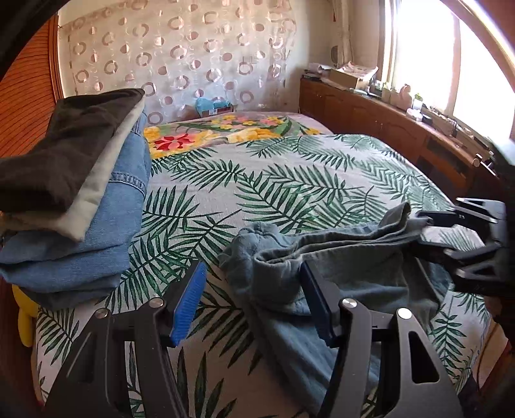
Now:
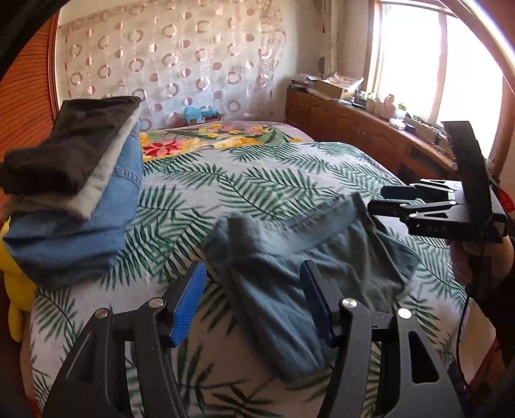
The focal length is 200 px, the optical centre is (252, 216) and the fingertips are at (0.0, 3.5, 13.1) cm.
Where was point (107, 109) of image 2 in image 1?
[105, 105]
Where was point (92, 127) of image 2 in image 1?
[87, 126]
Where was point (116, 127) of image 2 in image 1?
[113, 125]
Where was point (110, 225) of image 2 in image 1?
[109, 243]
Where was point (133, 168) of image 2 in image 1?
[136, 172]
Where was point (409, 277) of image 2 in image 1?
[444, 294]
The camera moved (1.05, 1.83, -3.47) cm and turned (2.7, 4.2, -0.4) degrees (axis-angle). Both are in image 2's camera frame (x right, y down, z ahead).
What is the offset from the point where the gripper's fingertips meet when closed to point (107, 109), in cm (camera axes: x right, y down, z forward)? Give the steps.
Same point in image 1: (105, 105)
Lens distortion: too large to triangulate
Estimated depth ≈ 18.3 cm
Right of the camera ≈ -19.2 cm
Down from the camera ≈ -14.2 cm
From the fingertips = (right, down, depth) - fingertips = (-19.2, -14.2, 18.3) - (0.0, 3.5, 13.1) = (-19.2, -17.7, 5.2) cm
Between the fingers? no
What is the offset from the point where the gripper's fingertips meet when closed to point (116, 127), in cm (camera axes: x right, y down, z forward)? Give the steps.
Same point in image 1: (113, 125)
Lens distortion: too large to triangulate
Estimated depth ≈ 17.5 cm
Right of the camera ≈ -15.8 cm
Down from the camera ≈ -10.3 cm
From the fingertips = (right, down, depth) - fingertips = (-15.8, -10.3, 17.5) - (0.0, 3.5, 13.1) = (-15.8, -13.8, 4.4) cm
Between the fingers? no
